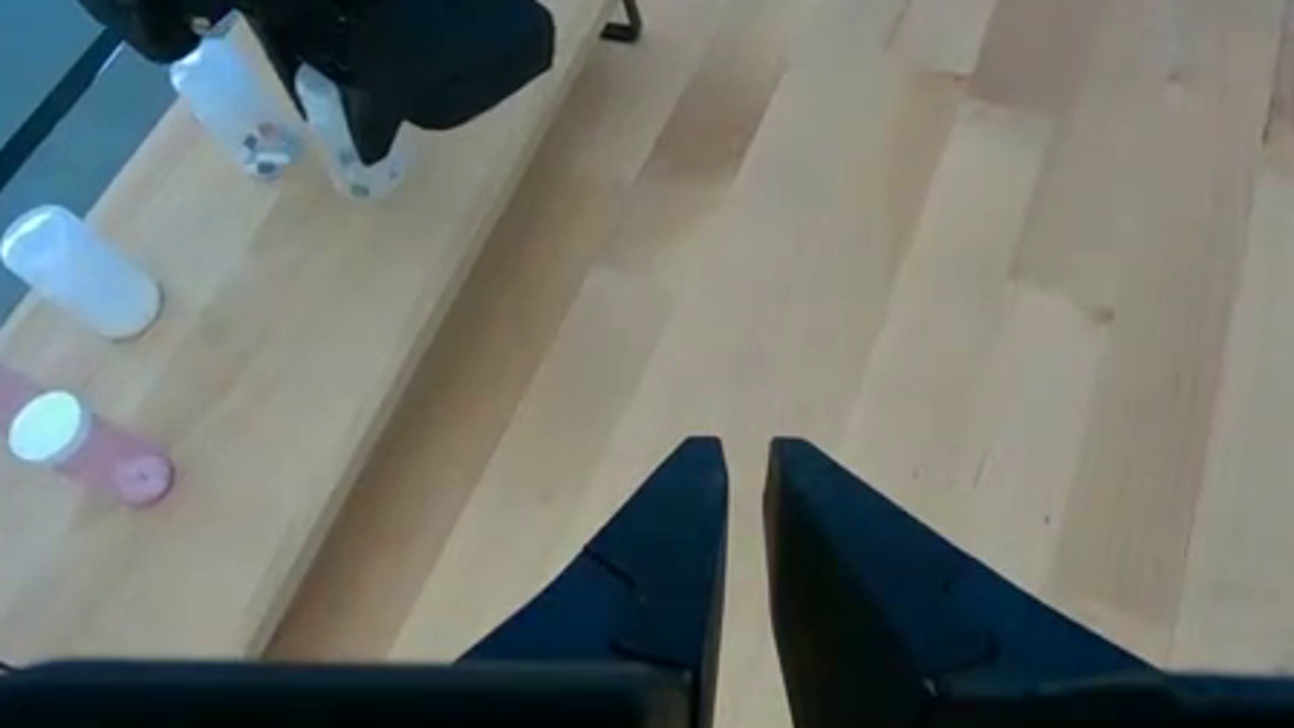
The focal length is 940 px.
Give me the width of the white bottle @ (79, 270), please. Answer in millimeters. ~33 millimeters.
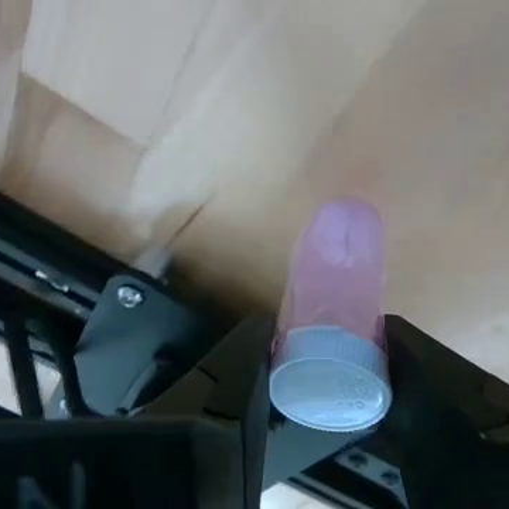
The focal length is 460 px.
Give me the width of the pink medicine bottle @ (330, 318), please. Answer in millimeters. ~23 millimeters.
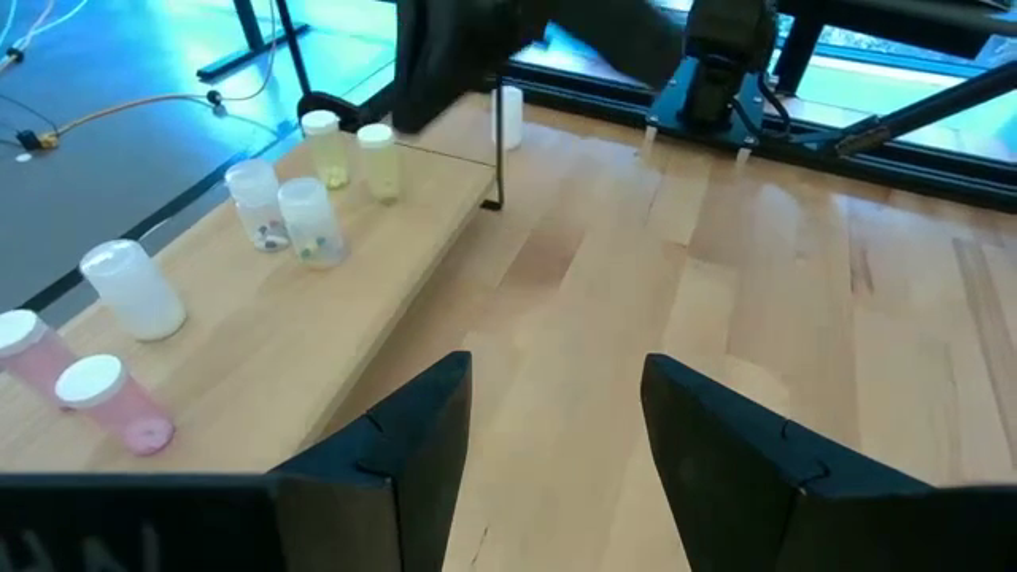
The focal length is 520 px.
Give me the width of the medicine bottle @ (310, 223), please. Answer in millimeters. ~33 millimeters.
